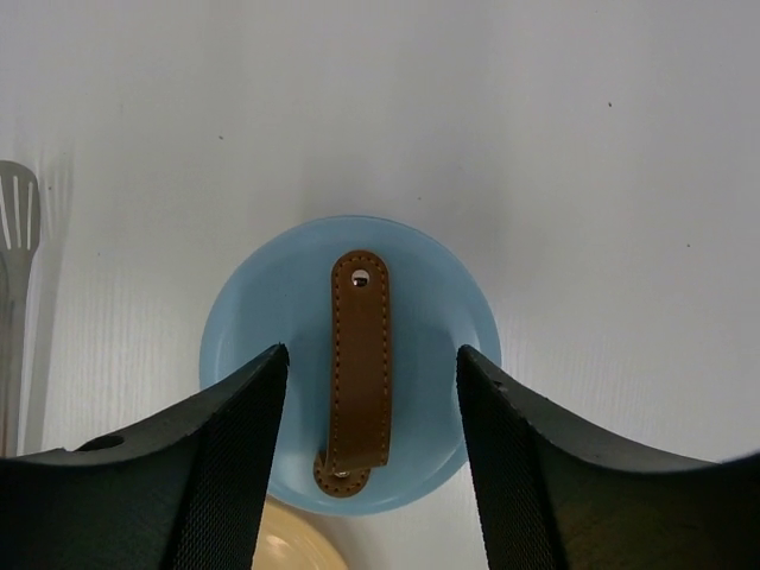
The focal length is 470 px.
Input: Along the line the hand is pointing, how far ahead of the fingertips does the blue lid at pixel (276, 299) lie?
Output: 0.8 inches
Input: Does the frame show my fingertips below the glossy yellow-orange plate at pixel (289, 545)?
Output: no
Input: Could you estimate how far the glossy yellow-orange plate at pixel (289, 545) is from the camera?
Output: 12.5 inches
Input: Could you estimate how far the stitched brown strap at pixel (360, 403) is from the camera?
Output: 5.8 inches
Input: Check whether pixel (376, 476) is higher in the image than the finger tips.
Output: no
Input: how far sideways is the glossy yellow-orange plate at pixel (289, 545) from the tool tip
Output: left: 2.3 inches
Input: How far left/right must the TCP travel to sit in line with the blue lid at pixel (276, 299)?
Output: left: 1.3 inches
